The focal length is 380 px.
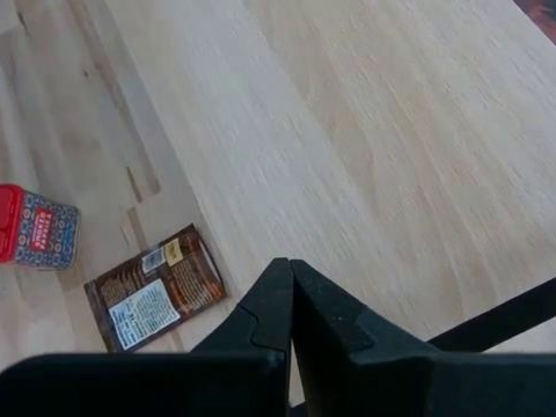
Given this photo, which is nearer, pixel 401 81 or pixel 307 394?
pixel 307 394

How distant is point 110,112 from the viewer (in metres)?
0.398

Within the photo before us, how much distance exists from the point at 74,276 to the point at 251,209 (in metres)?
0.257

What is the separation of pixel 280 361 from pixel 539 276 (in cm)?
17.8

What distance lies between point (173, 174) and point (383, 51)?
236 mm

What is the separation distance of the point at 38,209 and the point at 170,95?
7.51 inches

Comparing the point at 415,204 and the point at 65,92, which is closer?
the point at 415,204

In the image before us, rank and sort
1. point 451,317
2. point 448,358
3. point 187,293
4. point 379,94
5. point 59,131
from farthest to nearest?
point 59,131, point 187,293, point 379,94, point 451,317, point 448,358

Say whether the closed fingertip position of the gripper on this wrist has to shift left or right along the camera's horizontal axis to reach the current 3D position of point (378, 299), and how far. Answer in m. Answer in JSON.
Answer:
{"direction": "right", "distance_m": 0.043}

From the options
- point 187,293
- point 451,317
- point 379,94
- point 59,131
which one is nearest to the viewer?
point 451,317

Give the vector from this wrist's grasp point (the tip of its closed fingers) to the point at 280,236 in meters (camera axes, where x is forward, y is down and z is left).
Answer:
(0.081, -0.005, 0.002)

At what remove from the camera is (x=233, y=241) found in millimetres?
193

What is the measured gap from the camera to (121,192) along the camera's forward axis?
0.373m

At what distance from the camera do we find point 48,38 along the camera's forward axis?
17.23 inches

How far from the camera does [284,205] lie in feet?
0.638

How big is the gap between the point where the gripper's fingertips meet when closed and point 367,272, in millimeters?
82

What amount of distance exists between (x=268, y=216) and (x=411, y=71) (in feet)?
0.359

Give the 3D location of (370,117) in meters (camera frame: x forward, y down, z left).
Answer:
(0.201, -0.048, -0.048)

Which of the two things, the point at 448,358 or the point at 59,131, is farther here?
the point at 59,131

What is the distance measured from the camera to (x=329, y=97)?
0.206m

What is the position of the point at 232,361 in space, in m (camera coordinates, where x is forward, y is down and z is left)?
(0.033, 0.014, 0.004)

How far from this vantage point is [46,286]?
1.177ft

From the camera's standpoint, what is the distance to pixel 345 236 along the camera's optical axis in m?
0.187

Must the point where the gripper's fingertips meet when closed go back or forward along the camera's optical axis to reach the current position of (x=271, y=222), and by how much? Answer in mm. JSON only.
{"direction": "forward", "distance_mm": 84}

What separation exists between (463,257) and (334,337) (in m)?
0.137

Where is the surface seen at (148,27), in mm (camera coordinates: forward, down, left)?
(234, -116, 83)

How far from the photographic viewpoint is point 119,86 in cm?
40.5
